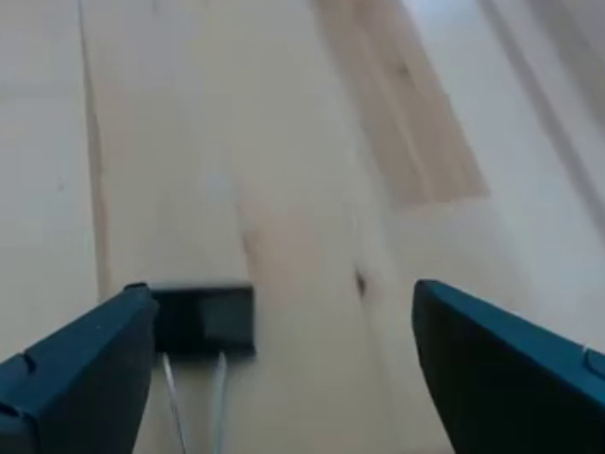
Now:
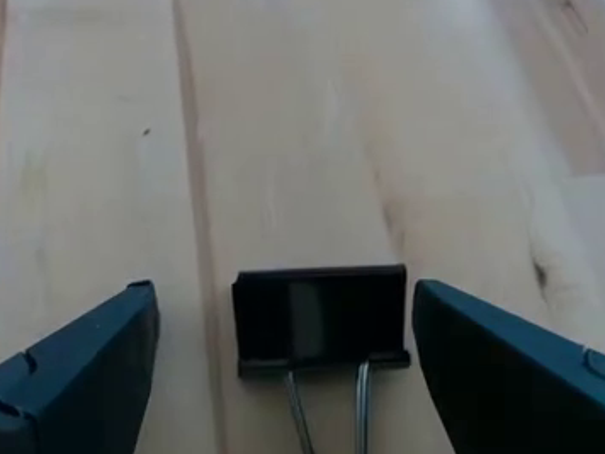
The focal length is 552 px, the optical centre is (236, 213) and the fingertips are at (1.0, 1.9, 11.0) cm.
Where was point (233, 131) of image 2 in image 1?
[128, 182]
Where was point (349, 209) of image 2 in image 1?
[215, 240]
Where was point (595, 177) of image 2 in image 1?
[412, 207]
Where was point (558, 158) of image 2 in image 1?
[383, 193]
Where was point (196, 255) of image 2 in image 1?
[96, 279]
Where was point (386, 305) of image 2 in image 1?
[242, 311]
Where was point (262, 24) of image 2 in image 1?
[156, 96]
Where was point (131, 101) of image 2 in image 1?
[48, 161]
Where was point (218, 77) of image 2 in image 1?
[118, 139]
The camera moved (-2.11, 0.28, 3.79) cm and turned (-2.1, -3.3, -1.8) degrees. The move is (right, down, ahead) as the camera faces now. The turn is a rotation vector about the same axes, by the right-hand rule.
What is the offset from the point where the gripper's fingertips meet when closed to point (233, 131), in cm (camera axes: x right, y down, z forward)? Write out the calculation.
In image 1: (128, 182)
Lens distortion: small
Without the rotation = (128, 182) rotated by (2.1, 3.3, 1.8) degrees = (162, 159)
Shift in x = 162 - 233 = -71 px
Pixels from centre = 162 - 236 = -74 px
Depth = (focal length * move right - pixels from centre * move ahead) / shift = (552 * (-2.11) - (-74) * 3.79) / (-71) = (-1164.72 - (-280.46)) / (-71) = -884.26 / (-71) = 12.5 cm
Right of the camera = (x - centre x) * depth / focal length = (233 - 236) * 12.5 / 552 = -0.1 cm
Down from the camera = (y - centre y) * depth / focal length = (131 - 213) * 12.5 / 552 = -1.9 cm
Offset = (right, down, depth) - fingertips = (-0.1, -1.9, 12.5) - (1.0, 1.9, 11.0) = (-1.1, -3.8, 1.5) cm
Between the fingers? no
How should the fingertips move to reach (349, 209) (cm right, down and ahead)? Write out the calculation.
In image 1: (215, 240)
Lens distortion: small
Without the rotation = (215, 240) rotated by (2.1, 3.3, 1.8) degrees = (246, 220)
Shift in x = 246 - 349 = -103 px
Pixels from centre = 246 - 236 = 10 px
Depth = (focal length * move right - pixels from centre * move ahead) / shift = (552 * (-2.11) - 10 * 3.79) / (-103) = (-1164.72 - 37.9) / (-103) = -1202.62 / (-103) = 11.7 cm
Right of the camera = (x - centre x) * depth / focal length = (349 - 236) * 11.7 / 552 = 2.4 cm
Down from the camera = (y - centre y) * depth / focal length = (209 - 213) * 11.7 / 552 = -0.1 cm
Offset = (right, down, depth) - fingertips = (2.4, -0.1, 11.7) - (1.0, 1.9, 11.0) = (1.4, -2.0, 0.7) cm
Between the fingers? maybe
